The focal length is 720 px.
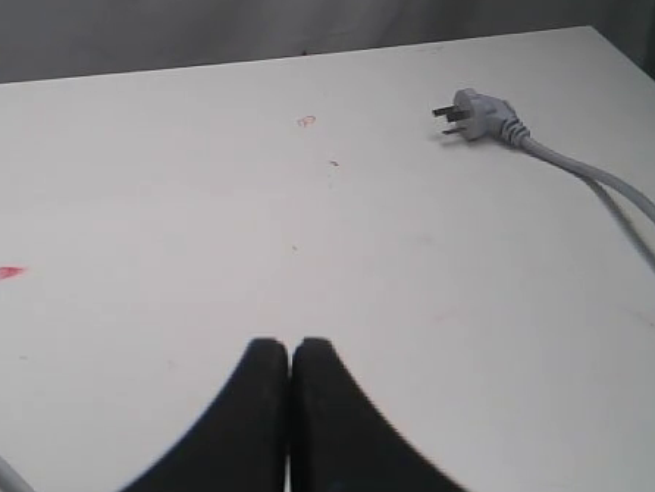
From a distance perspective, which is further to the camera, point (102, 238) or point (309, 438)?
point (102, 238)

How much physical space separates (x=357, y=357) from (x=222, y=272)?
10.1 cm

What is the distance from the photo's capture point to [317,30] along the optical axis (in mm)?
942

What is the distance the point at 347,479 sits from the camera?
75 millimetres

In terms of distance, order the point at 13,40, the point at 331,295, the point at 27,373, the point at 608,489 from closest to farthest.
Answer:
the point at 608,489
the point at 27,373
the point at 331,295
the point at 13,40

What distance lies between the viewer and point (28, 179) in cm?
50.8

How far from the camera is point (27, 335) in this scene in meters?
0.379

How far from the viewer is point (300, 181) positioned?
0.490 metres

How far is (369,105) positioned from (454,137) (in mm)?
83

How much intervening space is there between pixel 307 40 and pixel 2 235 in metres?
0.593

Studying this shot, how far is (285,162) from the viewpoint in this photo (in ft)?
1.674

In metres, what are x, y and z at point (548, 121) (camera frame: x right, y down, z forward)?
(0.161, -0.092, 0.542)

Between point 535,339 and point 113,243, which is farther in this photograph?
point 113,243

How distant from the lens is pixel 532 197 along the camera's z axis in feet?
1.522

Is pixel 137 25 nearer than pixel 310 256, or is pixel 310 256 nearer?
pixel 310 256

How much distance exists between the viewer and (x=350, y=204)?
0.465m

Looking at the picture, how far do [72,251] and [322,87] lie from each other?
0.266 meters

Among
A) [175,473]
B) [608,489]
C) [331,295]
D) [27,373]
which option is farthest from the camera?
[331,295]

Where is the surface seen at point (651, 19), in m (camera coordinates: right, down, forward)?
(0.421, -0.296, 0.977)

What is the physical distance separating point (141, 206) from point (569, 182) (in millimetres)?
278

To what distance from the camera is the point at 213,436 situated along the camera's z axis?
0.275ft

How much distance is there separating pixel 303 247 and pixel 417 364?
4.35 inches

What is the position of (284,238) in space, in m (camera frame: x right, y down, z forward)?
(-0.026, -0.004, 0.439)
